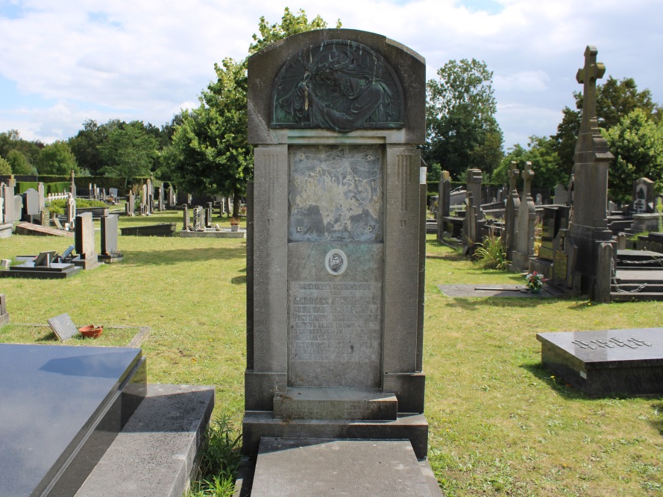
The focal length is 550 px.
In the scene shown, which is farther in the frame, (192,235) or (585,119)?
(192,235)

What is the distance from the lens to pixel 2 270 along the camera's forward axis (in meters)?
12.2

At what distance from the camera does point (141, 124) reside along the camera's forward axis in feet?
233

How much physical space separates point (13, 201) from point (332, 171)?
785 inches

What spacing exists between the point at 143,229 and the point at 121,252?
22.7 ft

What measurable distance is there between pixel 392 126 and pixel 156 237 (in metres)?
18.7

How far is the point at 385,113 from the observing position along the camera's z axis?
4.24 metres

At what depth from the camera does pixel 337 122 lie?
422 cm

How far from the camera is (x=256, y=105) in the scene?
4212 mm

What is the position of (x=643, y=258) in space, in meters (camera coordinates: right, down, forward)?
(7.16, 0.24, 12.93)

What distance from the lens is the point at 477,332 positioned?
8380 millimetres

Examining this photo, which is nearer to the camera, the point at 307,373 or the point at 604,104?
the point at 307,373

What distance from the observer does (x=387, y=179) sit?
4.29 m

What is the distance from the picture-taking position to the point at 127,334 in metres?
7.82

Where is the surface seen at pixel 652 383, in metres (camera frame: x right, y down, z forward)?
(3.38, 1.42, 5.93)

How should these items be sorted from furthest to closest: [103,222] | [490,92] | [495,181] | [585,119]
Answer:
[490,92] > [495,181] > [103,222] > [585,119]

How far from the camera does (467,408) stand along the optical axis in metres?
5.64

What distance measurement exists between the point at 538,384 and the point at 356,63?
13.6 ft

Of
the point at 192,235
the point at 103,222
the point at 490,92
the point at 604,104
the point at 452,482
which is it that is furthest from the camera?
the point at 490,92

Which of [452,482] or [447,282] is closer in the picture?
[452,482]

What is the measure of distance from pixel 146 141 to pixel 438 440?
205ft

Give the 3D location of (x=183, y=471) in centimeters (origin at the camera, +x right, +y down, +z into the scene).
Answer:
(-97, 146, 360)

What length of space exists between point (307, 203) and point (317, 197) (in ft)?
0.30
